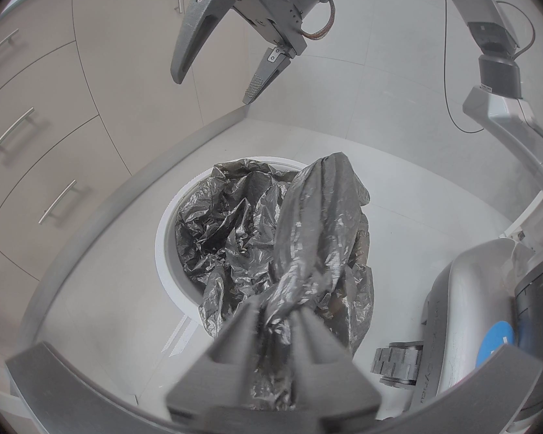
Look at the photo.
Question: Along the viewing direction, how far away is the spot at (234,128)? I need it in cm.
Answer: Approximately 89.8 cm.

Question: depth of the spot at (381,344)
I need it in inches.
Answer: Approximately 10.9 in.

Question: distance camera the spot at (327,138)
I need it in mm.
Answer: Approximately 836 mm.

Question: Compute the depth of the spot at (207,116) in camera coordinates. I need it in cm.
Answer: Approximately 65.7 cm.

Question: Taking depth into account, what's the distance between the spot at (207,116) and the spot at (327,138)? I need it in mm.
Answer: Approximately 620 mm.

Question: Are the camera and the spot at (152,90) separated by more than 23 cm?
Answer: Yes.

